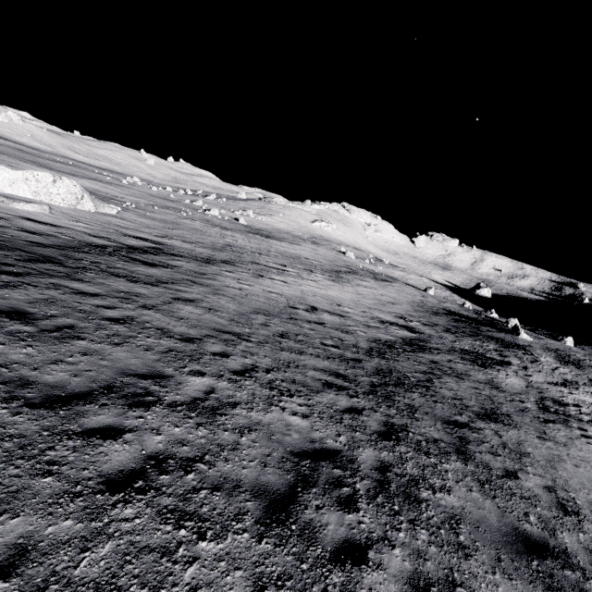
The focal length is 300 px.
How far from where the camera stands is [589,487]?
816 cm

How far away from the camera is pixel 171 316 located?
10.3m

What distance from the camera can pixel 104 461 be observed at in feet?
14.0

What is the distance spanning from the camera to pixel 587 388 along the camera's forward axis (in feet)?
61.9

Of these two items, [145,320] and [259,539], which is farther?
[145,320]

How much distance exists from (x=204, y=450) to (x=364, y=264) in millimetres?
60062

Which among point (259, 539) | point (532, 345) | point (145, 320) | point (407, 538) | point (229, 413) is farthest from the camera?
point (532, 345)

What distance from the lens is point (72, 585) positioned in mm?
2867

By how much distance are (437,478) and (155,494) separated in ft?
18.7

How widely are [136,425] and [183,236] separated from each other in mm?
26024

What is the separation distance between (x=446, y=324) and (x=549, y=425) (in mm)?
15454

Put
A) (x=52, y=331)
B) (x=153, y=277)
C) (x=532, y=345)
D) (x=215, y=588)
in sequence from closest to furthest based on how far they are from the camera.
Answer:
(x=215, y=588), (x=52, y=331), (x=153, y=277), (x=532, y=345)

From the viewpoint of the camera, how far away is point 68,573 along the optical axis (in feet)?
9.66

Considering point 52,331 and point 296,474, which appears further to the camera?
point 52,331

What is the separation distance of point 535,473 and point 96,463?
33.6 feet

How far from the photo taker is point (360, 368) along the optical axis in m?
11.4

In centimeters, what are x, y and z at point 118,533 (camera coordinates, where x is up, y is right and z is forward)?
(-276, -206, 344)

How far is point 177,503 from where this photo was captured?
4.02 m

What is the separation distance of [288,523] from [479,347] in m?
22.4

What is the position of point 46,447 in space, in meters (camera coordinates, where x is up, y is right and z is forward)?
(-2.14, -3.52, 4.18)

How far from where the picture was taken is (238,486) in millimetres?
4617

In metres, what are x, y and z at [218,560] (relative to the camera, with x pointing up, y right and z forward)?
(-3.13, -0.92, 3.51)

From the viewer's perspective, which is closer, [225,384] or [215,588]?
[215,588]
